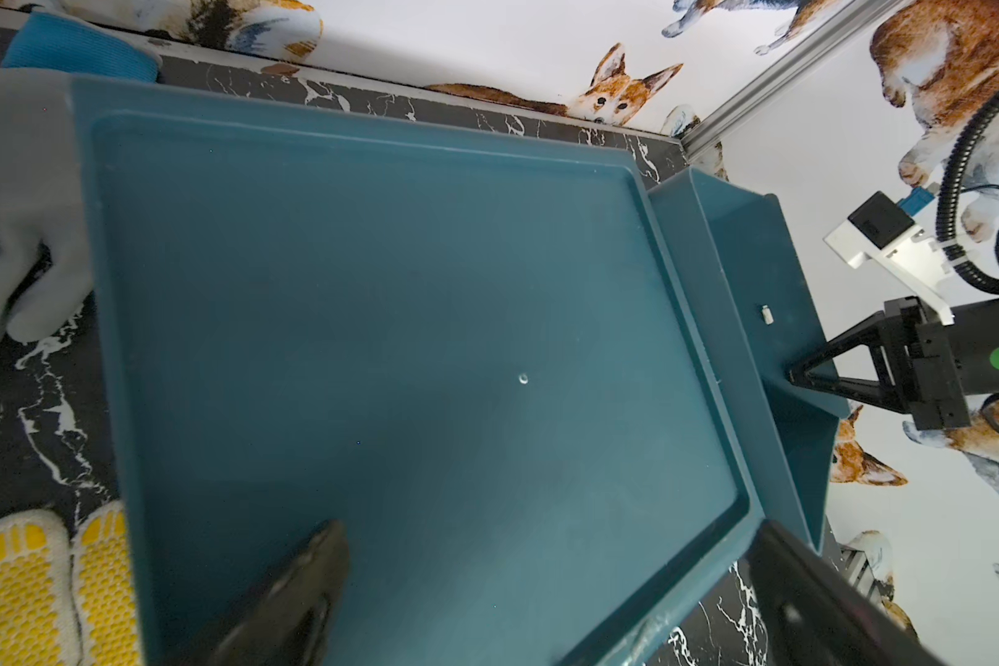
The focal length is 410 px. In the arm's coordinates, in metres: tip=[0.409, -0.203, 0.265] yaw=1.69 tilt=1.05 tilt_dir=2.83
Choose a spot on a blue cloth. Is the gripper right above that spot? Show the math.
Blue cloth: at (75, 48)
Where the gripper would land: (488, 537)
Offset right in the picture ~ -0.208 m
Offset up in the picture ~ 0.258 m
Picture right, in the arm's axes = (cos(yaw), sin(yaw)) = (cos(1.69), sin(1.69)) = (-0.119, 0.993)
Picture up, in the arm's axes = (-sin(yaw), cos(yaw)) = (-0.993, -0.119)
Move = offset right * picture right + offset up * picture up = -0.208 * (-0.119, 0.993) + 0.258 * (-0.993, -0.119) = (-0.231, -0.237) m
New position = tip + move = (0.409, -0.203) + (-0.231, -0.237) = (0.178, -0.440) m
Distance to move = sqrt((-0.231)**2 + (-0.237)**2) = 0.331 m
Lined up (within 0.02 m)? 0.331 >= 0.02, so no
